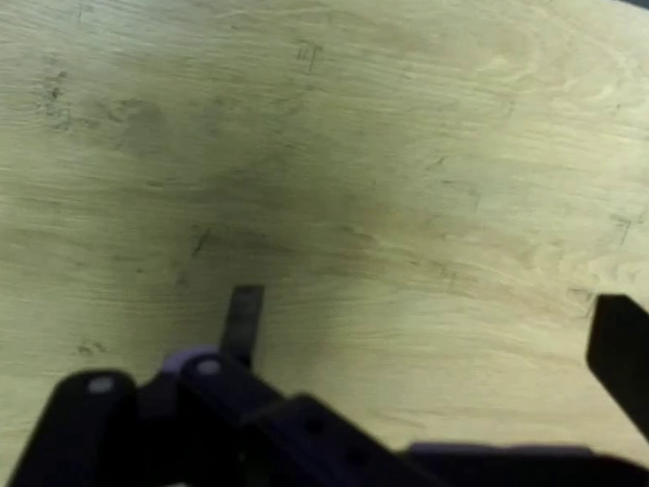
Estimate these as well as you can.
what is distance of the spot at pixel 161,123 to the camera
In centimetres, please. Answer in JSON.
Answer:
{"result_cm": 33.8}
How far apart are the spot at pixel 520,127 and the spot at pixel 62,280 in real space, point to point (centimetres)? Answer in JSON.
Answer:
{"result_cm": 29.5}
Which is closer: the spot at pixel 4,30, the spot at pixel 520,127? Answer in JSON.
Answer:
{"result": "spot at pixel 4,30"}
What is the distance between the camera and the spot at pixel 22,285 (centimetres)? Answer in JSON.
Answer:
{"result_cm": 35.7}
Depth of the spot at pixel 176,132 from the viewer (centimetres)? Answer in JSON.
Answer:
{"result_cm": 34.2}
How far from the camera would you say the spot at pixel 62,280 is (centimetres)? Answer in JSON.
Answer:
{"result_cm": 36.1}
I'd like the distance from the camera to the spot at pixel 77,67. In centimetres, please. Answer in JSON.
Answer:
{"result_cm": 31.8}
